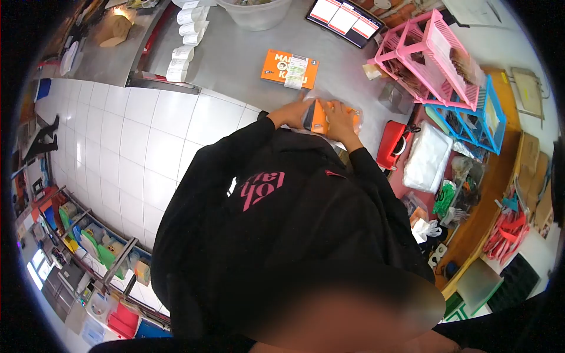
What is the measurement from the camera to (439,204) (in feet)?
2.61

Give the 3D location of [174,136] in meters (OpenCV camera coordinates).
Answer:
(-0.991, -0.387, 1.293)

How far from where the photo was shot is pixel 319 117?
1.778 feet

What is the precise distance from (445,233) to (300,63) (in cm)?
132.4

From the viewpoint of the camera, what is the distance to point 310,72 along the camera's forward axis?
516 mm

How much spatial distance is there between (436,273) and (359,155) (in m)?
1.10

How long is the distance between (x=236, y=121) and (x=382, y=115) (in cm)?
107.9

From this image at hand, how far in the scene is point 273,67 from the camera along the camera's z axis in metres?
0.49

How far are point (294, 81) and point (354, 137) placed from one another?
0.26 m

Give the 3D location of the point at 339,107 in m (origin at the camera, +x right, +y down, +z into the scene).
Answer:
(0.156, -0.232, 0.520)

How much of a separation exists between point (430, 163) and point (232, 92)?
91.5 cm

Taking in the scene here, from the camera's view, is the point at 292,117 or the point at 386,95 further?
the point at 386,95

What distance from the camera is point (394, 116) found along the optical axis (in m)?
0.64

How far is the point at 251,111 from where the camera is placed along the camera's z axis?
132.3cm

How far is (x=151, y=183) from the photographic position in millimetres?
1457

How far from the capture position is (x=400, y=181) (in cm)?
72.4

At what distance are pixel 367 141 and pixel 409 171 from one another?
0.25 metres

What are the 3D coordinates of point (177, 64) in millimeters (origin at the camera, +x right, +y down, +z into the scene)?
(-381, -399, 431)

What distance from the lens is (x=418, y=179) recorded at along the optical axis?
2.285 feet
